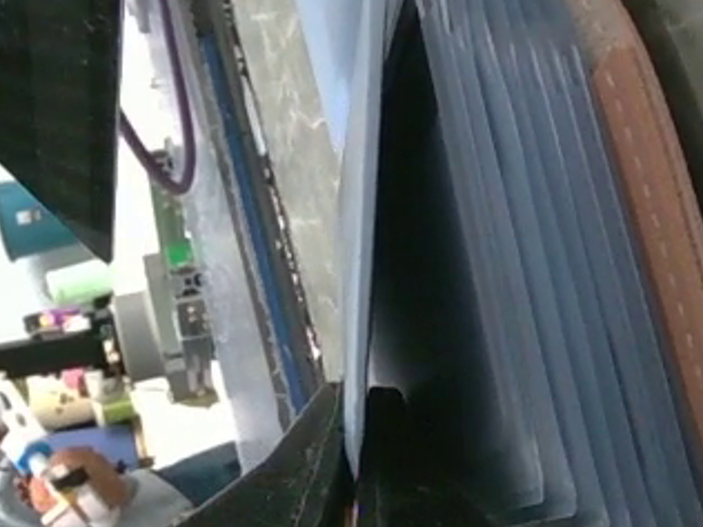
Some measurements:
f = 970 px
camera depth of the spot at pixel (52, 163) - 15.7 cm.
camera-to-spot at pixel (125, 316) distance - 115.1 cm.
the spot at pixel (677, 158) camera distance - 9.1 cm.
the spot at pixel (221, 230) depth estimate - 56.5 cm.
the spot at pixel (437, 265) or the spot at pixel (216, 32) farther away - The spot at pixel (216, 32).
